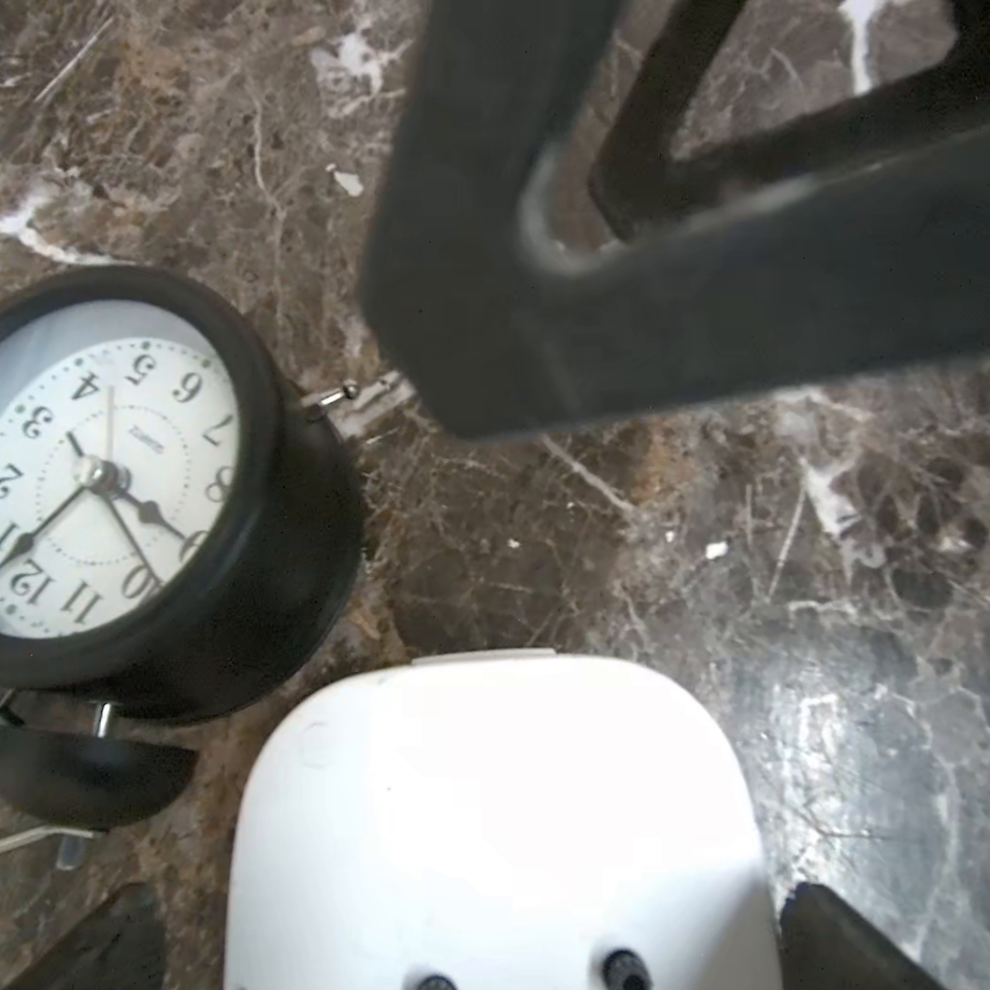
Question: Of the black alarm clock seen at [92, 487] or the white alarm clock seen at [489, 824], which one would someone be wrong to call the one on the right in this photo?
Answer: the black alarm clock

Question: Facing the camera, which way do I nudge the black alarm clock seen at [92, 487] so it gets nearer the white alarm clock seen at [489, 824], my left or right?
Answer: left

